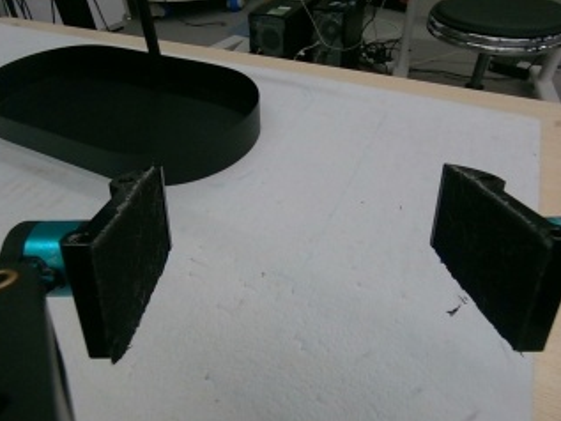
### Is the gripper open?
Yes, the gripper's jaws are apart.

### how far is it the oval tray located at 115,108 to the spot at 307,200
9.2 inches.

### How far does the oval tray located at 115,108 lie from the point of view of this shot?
15.0 inches.

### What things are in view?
A black oval tray, two black gripper jaws, a table with a white surface, a stool, cables and dark computer-like boxes are in view.

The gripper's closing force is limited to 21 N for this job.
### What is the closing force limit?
The closing force limit is 21 N.

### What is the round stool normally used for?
Sitting on.

